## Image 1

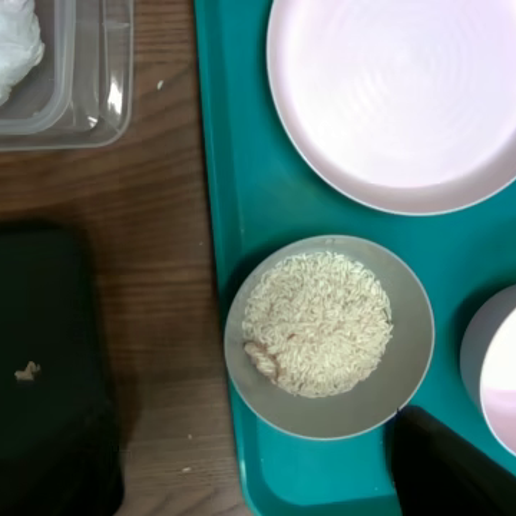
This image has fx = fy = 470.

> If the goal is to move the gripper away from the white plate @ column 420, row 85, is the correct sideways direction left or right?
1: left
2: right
1: left
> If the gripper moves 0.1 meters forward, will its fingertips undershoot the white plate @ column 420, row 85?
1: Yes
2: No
1: Yes
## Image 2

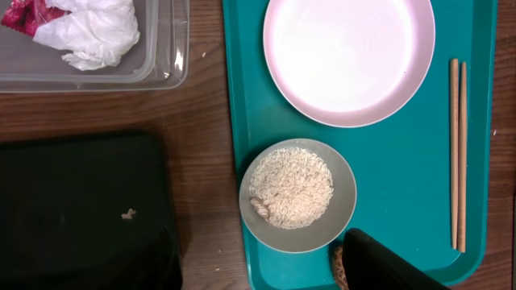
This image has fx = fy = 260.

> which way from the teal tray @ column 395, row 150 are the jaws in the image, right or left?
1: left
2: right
1: left
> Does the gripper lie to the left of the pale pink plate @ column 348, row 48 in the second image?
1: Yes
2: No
1: Yes
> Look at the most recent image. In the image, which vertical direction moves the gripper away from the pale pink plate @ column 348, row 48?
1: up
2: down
2: down
